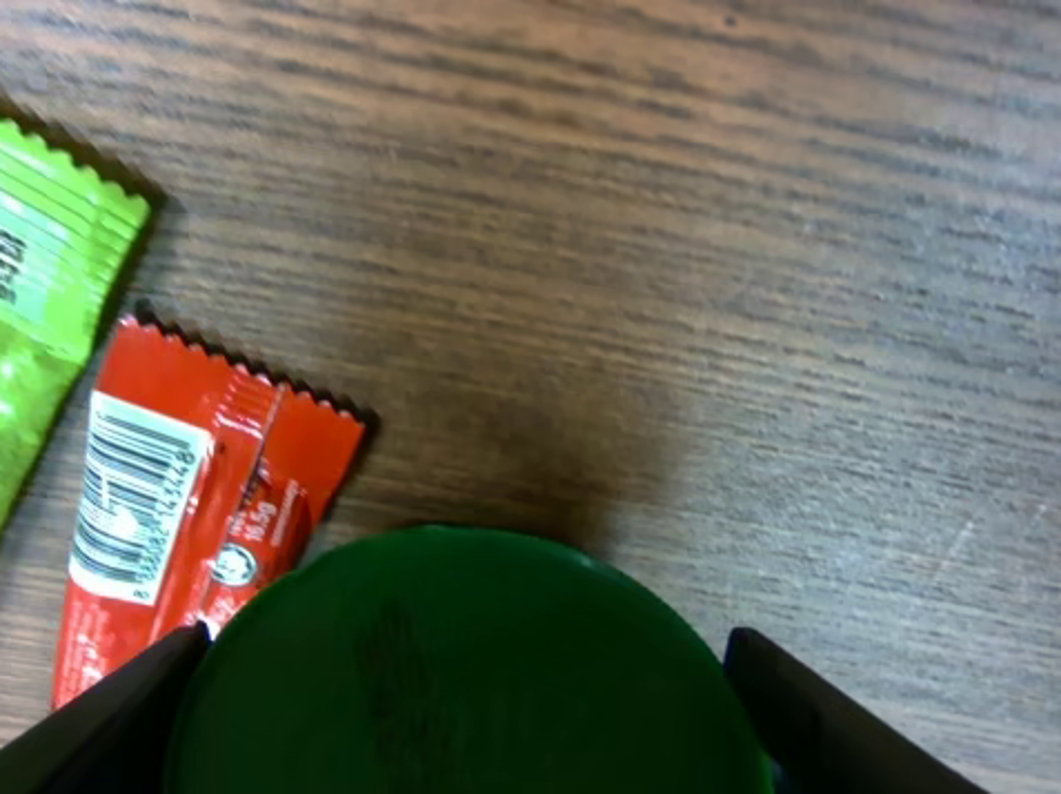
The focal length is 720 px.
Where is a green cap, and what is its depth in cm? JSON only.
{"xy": [457, 666], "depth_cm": 8.1}
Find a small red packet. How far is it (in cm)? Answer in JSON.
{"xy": [219, 457], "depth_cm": 9.8}
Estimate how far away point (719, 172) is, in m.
0.08
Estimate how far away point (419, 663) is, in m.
0.08
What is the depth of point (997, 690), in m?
0.12
